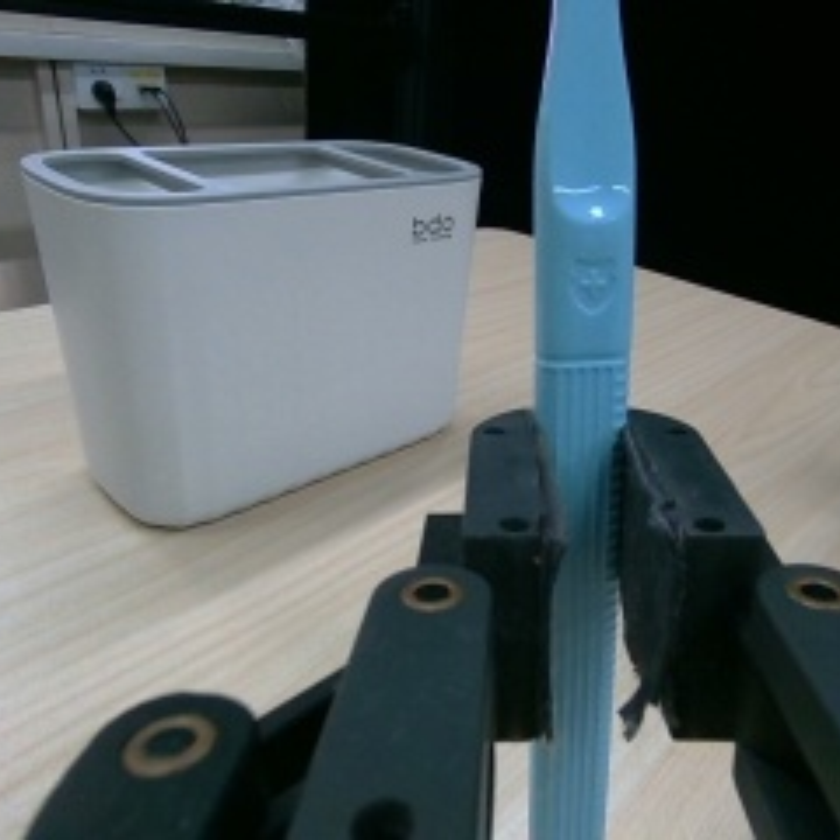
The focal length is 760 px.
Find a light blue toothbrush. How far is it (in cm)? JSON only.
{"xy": [582, 351], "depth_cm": 8.4}
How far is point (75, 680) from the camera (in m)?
0.20
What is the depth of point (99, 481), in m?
0.27
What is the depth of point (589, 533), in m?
0.09
